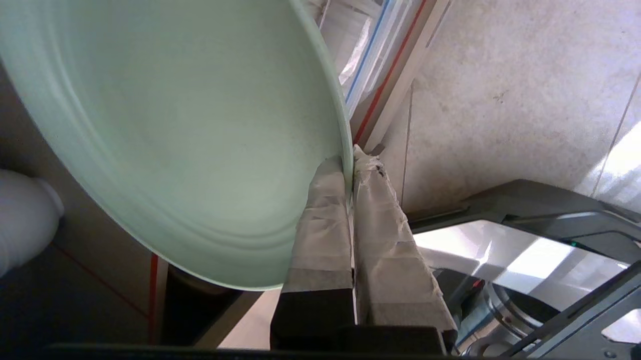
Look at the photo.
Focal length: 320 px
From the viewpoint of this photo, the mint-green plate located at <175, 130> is 19.0cm away.
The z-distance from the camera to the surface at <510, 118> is 58.1cm.
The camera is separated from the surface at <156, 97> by 18.0cm.
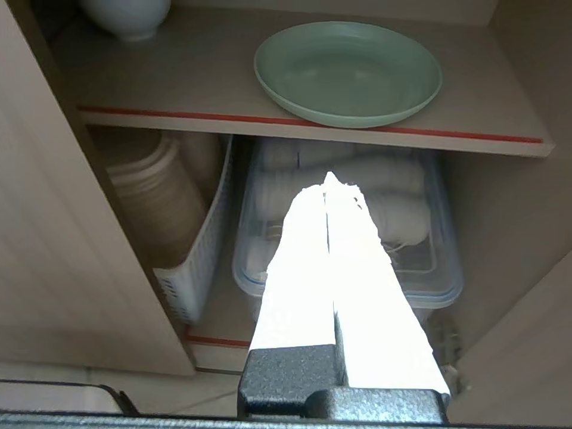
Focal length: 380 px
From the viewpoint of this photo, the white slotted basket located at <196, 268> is 59.4cm away.
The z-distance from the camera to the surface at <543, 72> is 39.0cm.
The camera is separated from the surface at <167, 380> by 70.9cm.
